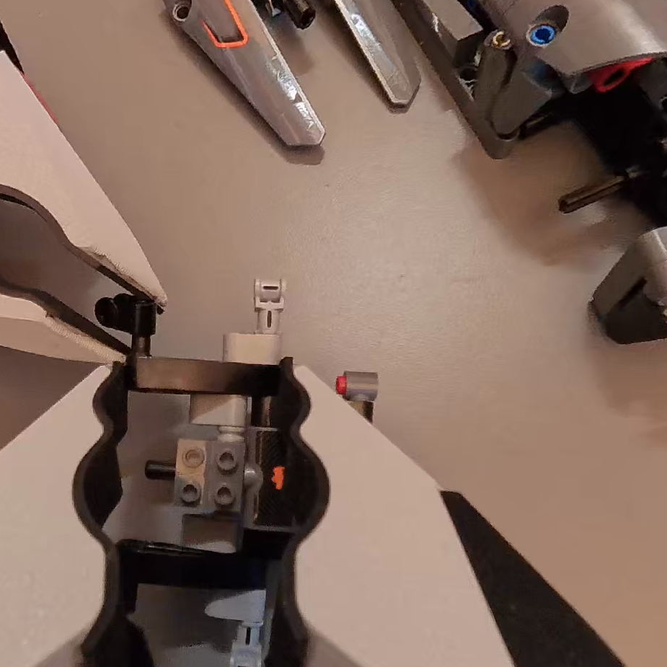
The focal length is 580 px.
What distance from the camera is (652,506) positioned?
0.163 meters

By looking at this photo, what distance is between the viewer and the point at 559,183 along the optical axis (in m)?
0.201

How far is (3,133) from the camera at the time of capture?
0.123 m

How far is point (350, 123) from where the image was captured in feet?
0.699

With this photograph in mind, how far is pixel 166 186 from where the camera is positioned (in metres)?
0.207

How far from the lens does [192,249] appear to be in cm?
19.7

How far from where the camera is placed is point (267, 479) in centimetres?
13.2
